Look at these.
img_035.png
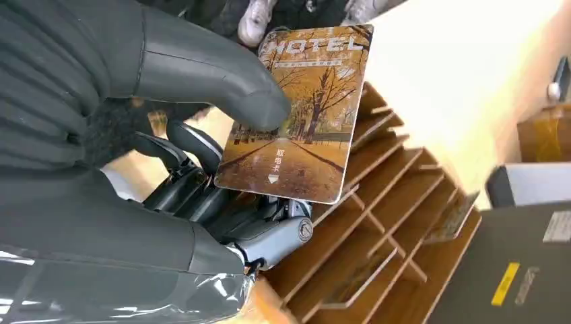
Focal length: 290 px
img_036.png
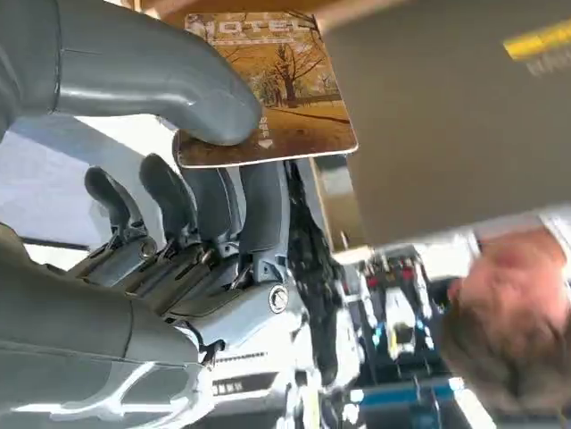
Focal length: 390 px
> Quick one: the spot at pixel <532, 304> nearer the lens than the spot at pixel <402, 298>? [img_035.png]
no
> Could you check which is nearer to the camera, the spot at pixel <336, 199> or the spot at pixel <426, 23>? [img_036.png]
Looks like the spot at pixel <426, 23>.
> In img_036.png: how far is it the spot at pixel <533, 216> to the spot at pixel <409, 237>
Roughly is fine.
That's roughly 3 inches.
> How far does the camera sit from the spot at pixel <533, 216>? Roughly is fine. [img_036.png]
The camera is 10 inches from the spot at pixel <533, 216>.
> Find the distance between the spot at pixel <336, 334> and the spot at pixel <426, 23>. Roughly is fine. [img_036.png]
approx 71 inches
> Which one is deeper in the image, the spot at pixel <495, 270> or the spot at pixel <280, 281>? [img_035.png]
I think the spot at pixel <495, 270>.
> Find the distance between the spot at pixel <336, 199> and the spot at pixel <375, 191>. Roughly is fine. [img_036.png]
The distance is about 98 inches.
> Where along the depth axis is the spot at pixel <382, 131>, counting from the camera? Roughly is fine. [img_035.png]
Roughly 12 inches from the viewpoint.
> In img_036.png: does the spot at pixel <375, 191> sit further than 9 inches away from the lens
yes
